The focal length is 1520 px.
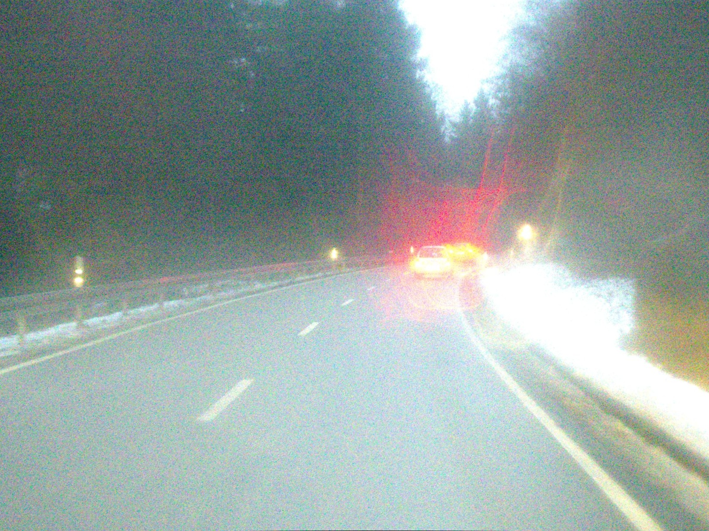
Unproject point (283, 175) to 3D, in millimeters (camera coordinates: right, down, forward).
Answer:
(-3688, -4647, 78722)

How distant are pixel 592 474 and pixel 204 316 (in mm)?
22546

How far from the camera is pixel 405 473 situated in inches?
409

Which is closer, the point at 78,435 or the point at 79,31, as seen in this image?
the point at 78,435

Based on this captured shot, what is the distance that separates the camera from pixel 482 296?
2616 cm

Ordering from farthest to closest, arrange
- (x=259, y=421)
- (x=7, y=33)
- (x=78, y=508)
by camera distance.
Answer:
(x=7, y=33) → (x=259, y=421) → (x=78, y=508)

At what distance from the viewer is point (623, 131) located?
1746 inches

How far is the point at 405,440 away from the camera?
40.2 ft

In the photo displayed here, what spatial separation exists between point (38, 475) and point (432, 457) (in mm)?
2839

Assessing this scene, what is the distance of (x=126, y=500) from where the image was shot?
939cm

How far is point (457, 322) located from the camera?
26.0 m

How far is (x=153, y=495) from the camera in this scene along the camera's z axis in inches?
375

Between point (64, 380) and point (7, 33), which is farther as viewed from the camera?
point (7, 33)

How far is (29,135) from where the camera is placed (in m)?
41.0

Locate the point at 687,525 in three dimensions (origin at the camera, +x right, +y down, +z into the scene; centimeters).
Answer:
(186, 144, 846)

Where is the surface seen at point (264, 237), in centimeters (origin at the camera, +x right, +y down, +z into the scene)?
(-465, -142, 7868)

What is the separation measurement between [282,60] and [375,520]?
7067 cm

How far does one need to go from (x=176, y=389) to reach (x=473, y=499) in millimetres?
7069

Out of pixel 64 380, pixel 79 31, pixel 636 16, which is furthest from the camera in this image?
pixel 79 31

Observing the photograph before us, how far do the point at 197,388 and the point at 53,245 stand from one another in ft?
85.3

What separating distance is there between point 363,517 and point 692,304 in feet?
23.2

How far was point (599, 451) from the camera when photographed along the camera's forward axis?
1157 cm

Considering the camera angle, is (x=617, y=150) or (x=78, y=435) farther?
(x=617, y=150)
